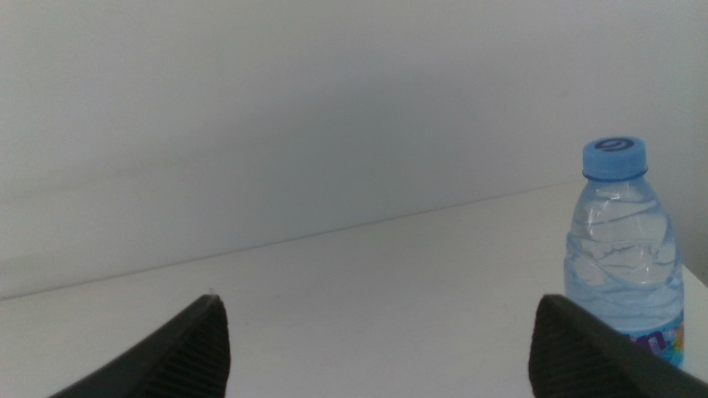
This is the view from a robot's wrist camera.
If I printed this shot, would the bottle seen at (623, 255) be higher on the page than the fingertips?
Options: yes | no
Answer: yes
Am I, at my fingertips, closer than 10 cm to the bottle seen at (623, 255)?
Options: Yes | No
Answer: No
